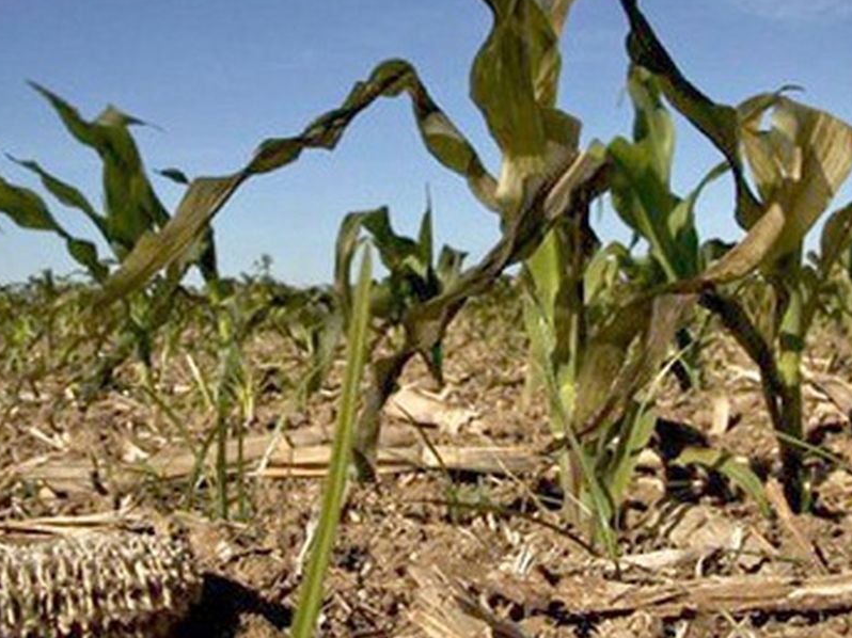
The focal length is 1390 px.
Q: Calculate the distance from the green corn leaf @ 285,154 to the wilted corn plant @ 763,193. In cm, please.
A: approximately 22.3 cm
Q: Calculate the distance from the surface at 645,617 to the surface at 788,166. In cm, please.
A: approximately 22.1 cm
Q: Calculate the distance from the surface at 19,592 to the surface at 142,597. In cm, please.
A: approximately 4.2 cm
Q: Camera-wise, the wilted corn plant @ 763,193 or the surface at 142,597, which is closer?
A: the surface at 142,597
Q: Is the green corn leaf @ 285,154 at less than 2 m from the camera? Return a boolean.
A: true
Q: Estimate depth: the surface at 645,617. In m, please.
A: approximately 0.549 m
